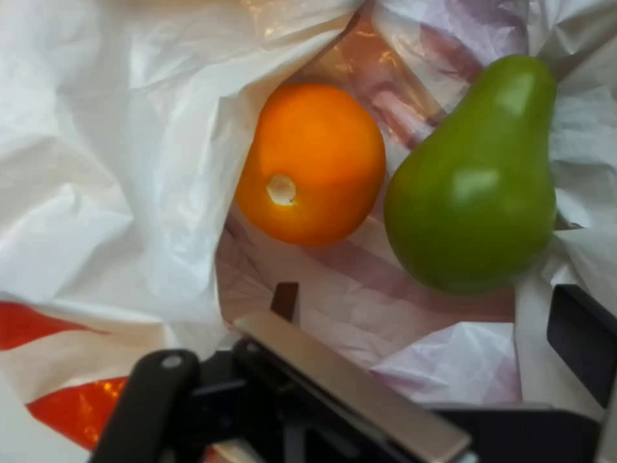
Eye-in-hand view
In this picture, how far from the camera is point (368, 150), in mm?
206 mm
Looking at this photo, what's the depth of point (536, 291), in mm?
192 mm
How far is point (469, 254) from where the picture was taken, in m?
0.167 m
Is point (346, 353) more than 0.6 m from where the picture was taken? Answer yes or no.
No
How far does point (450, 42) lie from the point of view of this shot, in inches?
7.8 in
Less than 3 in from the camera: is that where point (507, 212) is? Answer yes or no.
No
